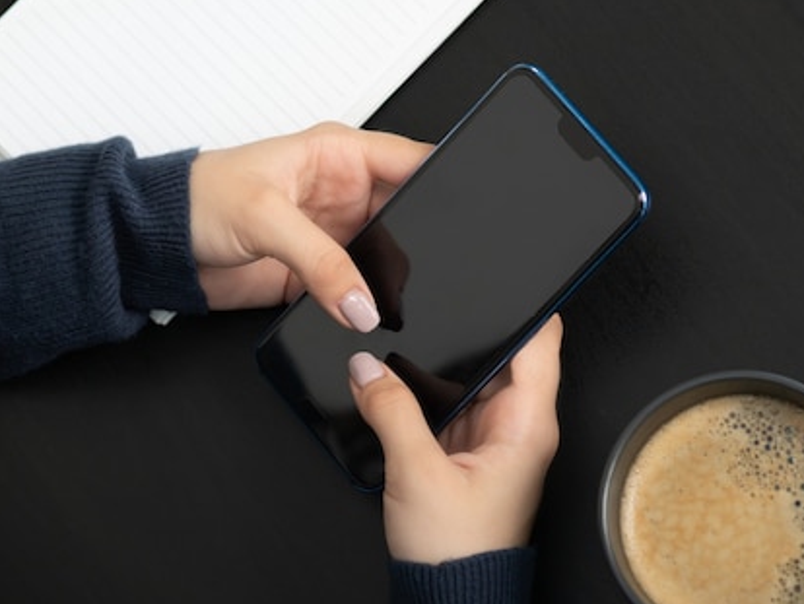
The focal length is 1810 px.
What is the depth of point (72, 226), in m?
0.691
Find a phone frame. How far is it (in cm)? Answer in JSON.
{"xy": [505, 346], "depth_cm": 66.5}
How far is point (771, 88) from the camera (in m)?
0.672
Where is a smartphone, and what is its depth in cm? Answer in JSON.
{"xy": [463, 263], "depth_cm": 66.9}
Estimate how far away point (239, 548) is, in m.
0.690
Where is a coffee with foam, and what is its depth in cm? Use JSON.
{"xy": [744, 517], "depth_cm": 60.1}
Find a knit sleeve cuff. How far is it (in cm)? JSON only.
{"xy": [160, 239], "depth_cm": 68.9}
